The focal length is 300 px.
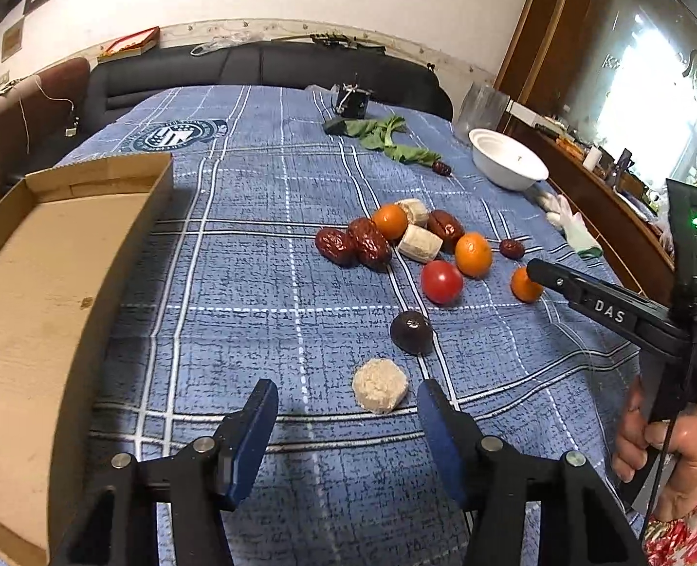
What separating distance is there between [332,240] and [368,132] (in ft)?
1.018

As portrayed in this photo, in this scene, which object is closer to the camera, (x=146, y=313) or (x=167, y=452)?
(x=167, y=452)

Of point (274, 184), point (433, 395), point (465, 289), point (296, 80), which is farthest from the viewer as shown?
point (296, 80)

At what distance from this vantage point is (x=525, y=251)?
295mm

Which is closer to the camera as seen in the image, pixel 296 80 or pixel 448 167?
pixel 448 167

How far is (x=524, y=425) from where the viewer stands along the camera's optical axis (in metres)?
0.146

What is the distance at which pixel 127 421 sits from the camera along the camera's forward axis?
0.103 meters

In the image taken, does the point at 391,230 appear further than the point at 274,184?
No

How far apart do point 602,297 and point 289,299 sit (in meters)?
0.186

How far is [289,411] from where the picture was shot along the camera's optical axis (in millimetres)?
132

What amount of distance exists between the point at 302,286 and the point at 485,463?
0.149m

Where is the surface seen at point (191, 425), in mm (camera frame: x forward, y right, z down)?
(114, -74, 65)

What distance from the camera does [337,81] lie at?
108.3 centimetres

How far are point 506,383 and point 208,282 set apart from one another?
0.205m

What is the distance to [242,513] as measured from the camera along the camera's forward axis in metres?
0.092

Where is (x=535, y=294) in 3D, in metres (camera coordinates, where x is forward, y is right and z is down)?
(0.225, 0.162, 0.007)

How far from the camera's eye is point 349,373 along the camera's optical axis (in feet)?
0.509

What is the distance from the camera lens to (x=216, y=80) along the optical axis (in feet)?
3.211

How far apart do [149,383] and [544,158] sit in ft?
3.728

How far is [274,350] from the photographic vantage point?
0.154 metres

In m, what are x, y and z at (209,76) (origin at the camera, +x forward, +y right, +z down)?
(0.961, -0.590, -0.907)

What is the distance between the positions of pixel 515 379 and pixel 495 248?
15.5 cm

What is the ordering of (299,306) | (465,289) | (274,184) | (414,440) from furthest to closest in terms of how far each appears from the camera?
(274,184)
(465,289)
(299,306)
(414,440)
